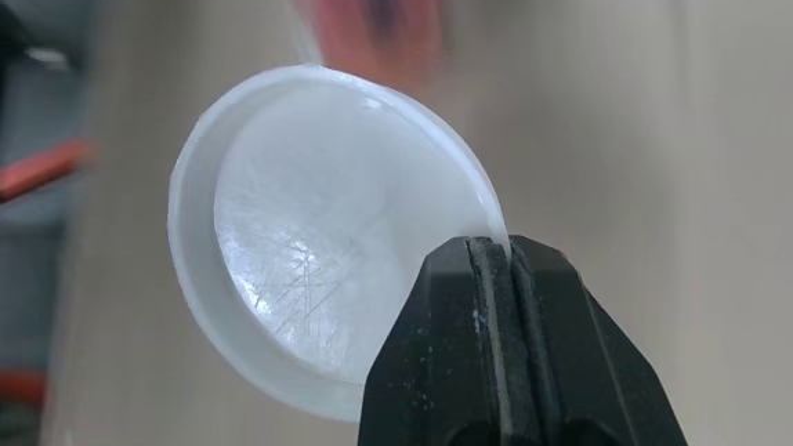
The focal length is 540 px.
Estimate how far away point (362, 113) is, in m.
0.107
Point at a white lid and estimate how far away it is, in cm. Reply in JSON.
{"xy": [318, 181], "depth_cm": 11.1}
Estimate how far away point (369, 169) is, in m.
0.108
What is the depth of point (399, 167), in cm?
10.7
